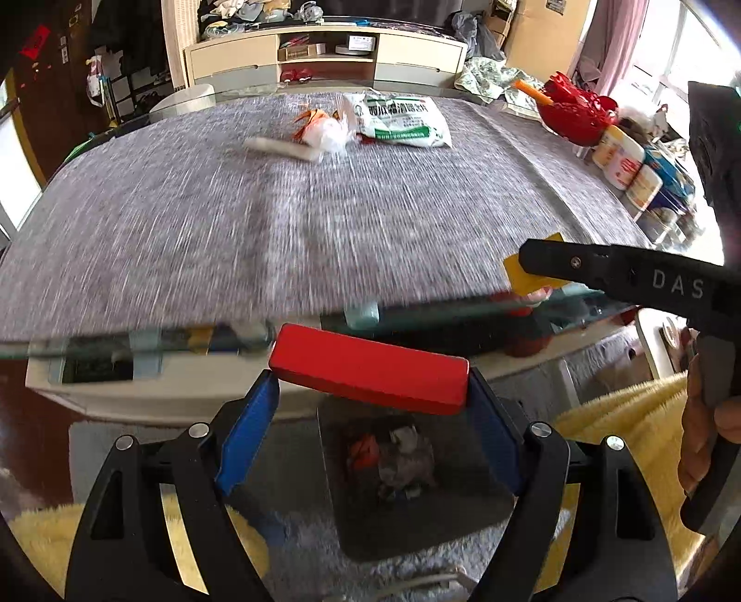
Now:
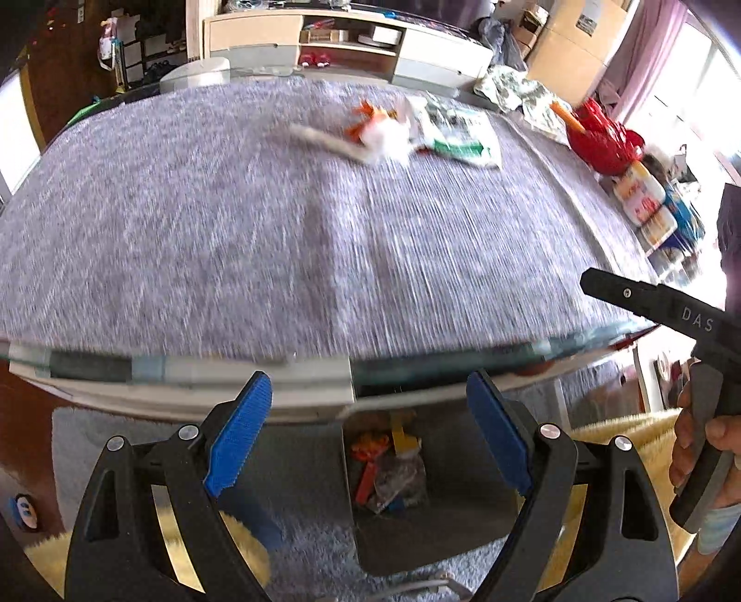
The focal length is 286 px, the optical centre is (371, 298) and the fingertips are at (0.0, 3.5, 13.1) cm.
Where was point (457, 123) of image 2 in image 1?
[397, 110]
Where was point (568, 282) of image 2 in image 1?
[522, 241]
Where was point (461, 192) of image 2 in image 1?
[402, 171]
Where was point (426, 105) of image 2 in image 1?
[364, 99]
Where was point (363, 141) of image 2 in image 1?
[306, 142]
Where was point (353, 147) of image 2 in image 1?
[299, 148]
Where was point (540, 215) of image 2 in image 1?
[493, 183]
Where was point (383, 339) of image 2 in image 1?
[306, 300]
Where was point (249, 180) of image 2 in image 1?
[211, 189]
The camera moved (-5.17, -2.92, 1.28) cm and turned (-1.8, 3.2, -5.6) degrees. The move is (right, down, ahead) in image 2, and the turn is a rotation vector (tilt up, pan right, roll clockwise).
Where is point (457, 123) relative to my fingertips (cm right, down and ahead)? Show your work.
Match in image 1: (397, 110)
Lens distortion: too large to triangulate
Depth ≈ 23.0 cm
Right of the camera ≈ 8.3 cm
Down from the camera ≈ -17.0 cm
Offset = (right, down, depth) − fingertips = (8.3, -17.0, 23.0) − (0.0, 3.5, 13.1) = (8.3, -20.5, 9.9) cm
Between the fingers? no
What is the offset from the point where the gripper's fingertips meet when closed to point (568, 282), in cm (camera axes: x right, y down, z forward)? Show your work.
Match in image 1: (522, 241)
Lens distortion: too large to triangulate
Depth ≈ 20.6 cm
Right of the camera ≈ 17.1 cm
Down from the camera ≈ -1.4 cm
Offset = (right, down, depth) − fingertips = (17.1, -1.4, 20.6) − (0.0, 3.5, 13.1) = (17.1, -4.9, 7.5) cm
Between the fingers? no
